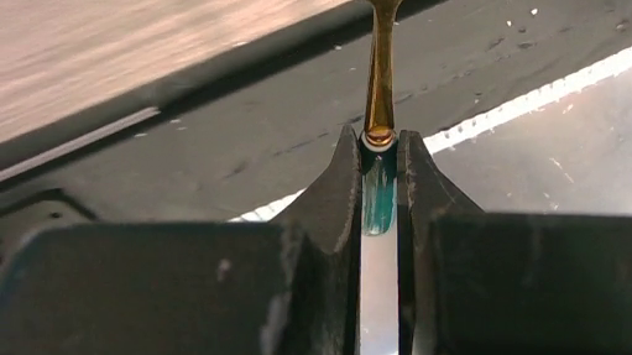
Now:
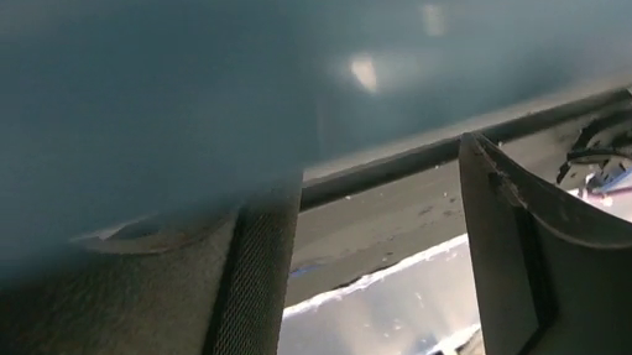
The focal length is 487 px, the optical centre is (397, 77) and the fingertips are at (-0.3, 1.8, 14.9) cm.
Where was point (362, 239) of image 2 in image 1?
[437, 73]
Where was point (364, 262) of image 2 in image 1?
[457, 103]
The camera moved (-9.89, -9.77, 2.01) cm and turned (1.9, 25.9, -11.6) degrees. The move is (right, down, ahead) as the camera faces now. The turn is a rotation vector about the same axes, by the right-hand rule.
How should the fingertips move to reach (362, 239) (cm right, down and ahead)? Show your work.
Same point in image 1: (437, 73)
Lens distortion: small
Corrected for the turn = (437, 73) rotated by (-1.9, -25.9, 11.6) degrees = (208, 75)
Disparity in y = 75 - 239 = -164 px
Pixels from centre = 75 - 77 = -2 px
Depth = (focal length * move down - pixels from centre * move ahead) / disparity = (487 * (-9.77) - (-2) * 2.01) / (-164) = (-4757.99 - (-4.02)) / (-164) = -4753.97 / (-164) = 29.0 cm
Right of the camera = (x - centre x) * depth / focal length = (362 - 397) * 29.0 / 487 = -2.1 cm
Down from the camera = (y - centre y) * depth / focal length = (239 - 77) * 29.0 / 487 = 9.6 cm
Offset = (right, down, depth) - fingertips = (-2.1, 9.6, 29.0) - (-0.3, 1.8, 14.9) = (-1.8, 7.8, 14.1) cm
If I closed now, would that point be between the fingertips? no
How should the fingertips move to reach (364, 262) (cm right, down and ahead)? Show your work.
Same point in image 1: (457, 103)
Lens distortion: small
Corrected for the turn = (457, 103) rotated by (-1.9, -25.9, 11.6) degrees = (223, 110)
Disparity in y = 110 - 262 = -152 px
Pixels from centre = 110 - 77 = 33 px
Depth = (focal length * move down - pixels from centre * move ahead) / disparity = (487 * (-9.77) - 33 * 2.01) / (-152) = (-4757.99 - 66.33) / (-152) = -4824.32 / (-152) = 31.7 cm
Right of the camera = (x - centre x) * depth / focal length = (364 - 397) * 31.7 / 487 = -2.1 cm
Down from the camera = (y - centre y) * depth / focal length = (262 - 77) * 31.7 / 487 = 12.0 cm
Offset = (right, down, depth) - fingertips = (-2.1, 12.0, 31.7) - (-0.3, 1.8, 14.9) = (-1.8, 10.2, 16.8) cm
If I closed now, would that point be between the fingertips? no
